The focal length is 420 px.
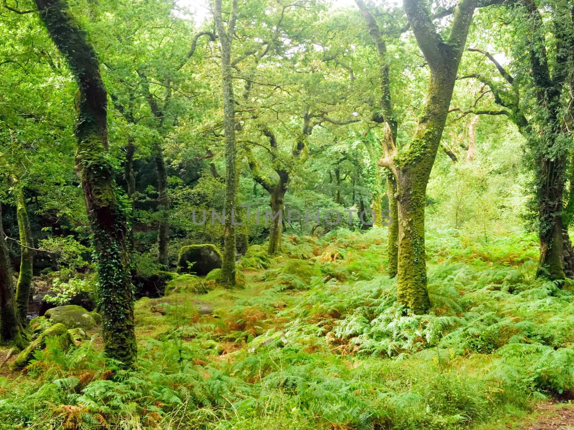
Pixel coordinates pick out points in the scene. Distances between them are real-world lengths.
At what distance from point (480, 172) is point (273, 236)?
1063cm

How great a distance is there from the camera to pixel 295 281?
13.7 m

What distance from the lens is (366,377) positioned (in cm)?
538

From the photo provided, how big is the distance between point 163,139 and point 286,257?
7.84 m

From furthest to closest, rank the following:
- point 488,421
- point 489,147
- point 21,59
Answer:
point 489,147
point 21,59
point 488,421

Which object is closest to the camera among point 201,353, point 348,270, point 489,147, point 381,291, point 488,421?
point 488,421

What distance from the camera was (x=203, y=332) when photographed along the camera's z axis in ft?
30.6

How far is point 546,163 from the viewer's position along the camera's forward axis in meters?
10.1

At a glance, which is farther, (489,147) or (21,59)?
(489,147)

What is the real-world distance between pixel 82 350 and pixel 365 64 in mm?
13082

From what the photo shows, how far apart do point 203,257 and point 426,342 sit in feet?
39.6

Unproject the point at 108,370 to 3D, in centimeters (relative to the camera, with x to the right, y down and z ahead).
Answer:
(-219, 191, 518)

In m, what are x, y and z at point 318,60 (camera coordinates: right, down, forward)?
(1.26, -6.10, 16.63)

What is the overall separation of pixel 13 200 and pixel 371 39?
10758 mm

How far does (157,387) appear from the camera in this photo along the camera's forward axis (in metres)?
4.93

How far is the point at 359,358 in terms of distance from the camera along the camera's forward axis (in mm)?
6715

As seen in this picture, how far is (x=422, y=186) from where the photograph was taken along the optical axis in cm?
799

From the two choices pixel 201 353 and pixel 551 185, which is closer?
pixel 201 353

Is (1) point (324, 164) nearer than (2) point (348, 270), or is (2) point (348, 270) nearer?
(2) point (348, 270)

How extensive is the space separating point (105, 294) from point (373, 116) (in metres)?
10.6

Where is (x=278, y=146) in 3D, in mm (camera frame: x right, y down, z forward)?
(-427, -3393, 20896)

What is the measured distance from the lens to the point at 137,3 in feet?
48.8

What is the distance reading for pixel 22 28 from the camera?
1111 centimetres
